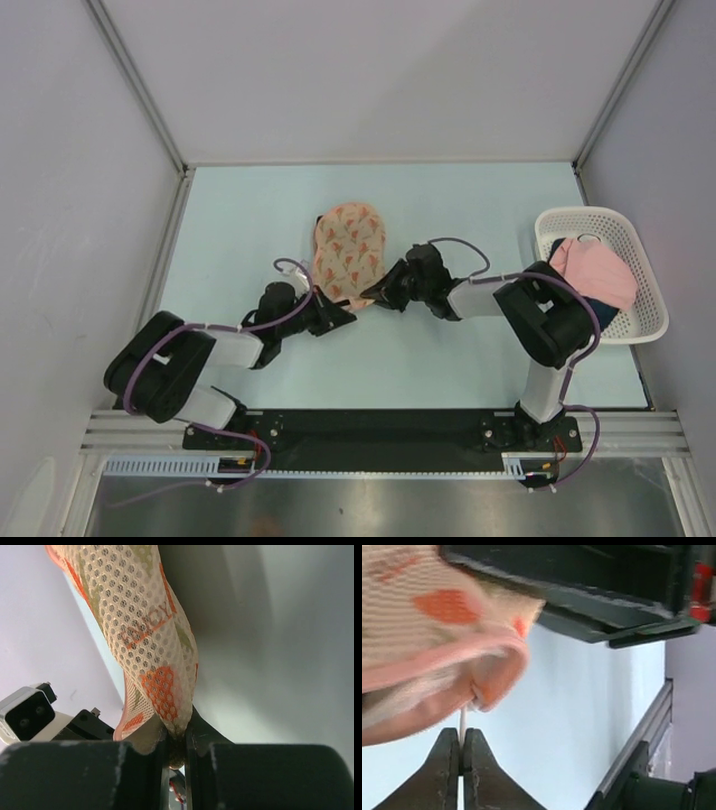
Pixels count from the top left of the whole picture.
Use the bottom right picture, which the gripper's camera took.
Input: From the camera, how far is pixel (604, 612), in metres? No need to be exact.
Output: 0.18 m.
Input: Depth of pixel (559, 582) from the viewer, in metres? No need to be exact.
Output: 0.16 m.
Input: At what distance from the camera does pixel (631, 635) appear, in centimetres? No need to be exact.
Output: 20 cm.
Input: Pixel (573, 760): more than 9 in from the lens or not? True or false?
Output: True.
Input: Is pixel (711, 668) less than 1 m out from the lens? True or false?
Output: True.
